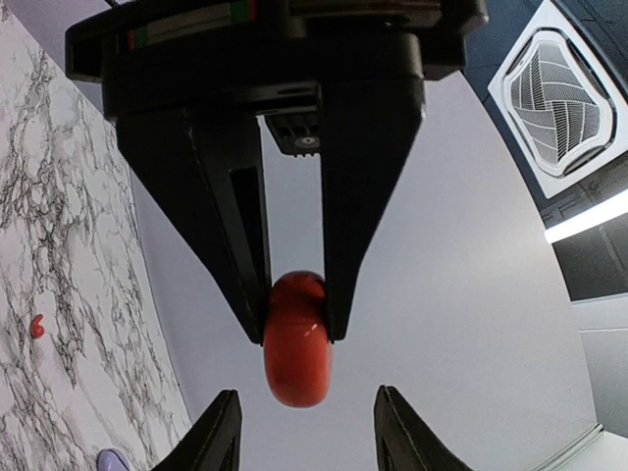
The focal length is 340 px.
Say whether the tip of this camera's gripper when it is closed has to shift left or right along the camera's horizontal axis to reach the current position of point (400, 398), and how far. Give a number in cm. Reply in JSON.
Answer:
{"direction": "right", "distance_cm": 2.5}

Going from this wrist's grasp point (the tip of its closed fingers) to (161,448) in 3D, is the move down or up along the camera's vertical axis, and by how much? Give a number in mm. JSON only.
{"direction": "down", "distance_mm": 298}

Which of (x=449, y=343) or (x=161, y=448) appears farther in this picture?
(x=449, y=343)

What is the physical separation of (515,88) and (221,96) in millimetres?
2452

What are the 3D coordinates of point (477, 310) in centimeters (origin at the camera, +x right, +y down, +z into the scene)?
(38.6, 17.3, 68.1)

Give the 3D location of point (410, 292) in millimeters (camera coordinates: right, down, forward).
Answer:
(226, 127, 698)

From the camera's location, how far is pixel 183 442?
0.065 meters

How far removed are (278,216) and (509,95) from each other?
2086 mm

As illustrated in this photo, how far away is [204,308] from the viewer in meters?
0.690

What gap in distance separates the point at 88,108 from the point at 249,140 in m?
0.673

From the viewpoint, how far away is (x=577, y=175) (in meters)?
1.588

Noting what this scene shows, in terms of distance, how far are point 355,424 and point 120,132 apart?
71.8cm

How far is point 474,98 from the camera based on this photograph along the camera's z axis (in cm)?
82.0

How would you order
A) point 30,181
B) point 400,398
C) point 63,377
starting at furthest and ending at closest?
point 30,181 → point 63,377 → point 400,398

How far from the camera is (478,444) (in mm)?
601

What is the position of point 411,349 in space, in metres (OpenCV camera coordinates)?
(0.225, 0.247, 0.667)

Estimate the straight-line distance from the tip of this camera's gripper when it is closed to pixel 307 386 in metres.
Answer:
0.006

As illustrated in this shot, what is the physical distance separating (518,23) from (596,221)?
1.631 m

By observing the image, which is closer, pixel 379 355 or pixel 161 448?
pixel 161 448

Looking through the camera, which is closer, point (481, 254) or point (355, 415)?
point (355, 415)

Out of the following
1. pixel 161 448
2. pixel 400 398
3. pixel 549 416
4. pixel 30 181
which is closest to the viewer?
pixel 400 398

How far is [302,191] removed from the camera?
761 millimetres

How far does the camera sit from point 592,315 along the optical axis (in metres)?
1.542

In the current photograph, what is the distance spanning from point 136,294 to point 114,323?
123 millimetres

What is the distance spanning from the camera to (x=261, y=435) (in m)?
0.620

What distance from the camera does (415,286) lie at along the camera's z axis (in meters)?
0.701

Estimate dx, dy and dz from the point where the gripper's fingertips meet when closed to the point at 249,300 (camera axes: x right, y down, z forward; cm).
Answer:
(-1.7, -3.3, 0.1)
